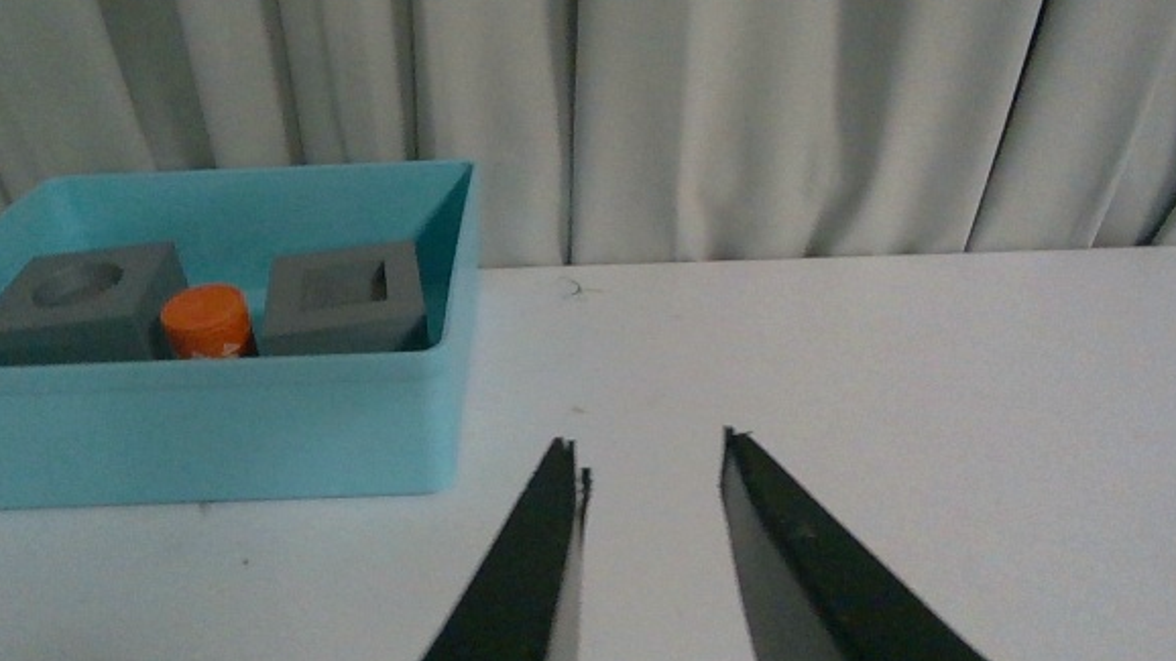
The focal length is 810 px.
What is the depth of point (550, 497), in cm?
9.0
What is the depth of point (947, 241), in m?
0.656
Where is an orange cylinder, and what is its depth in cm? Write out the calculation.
Pixel: (208, 322)
Opposite edges: (161, 320), (249, 320)
Apparent size = 249 − 161 = 88 px
True size ≈ 4.8 cm
Depth = focal length × true size ÷ apparent size = 810 × 4.8 ÷ 88 = 44.2 cm
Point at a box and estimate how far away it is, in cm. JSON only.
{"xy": [326, 424], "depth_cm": 41.3}
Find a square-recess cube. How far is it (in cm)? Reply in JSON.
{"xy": [76, 308], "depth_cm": 46.7}
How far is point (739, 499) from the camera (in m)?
0.095
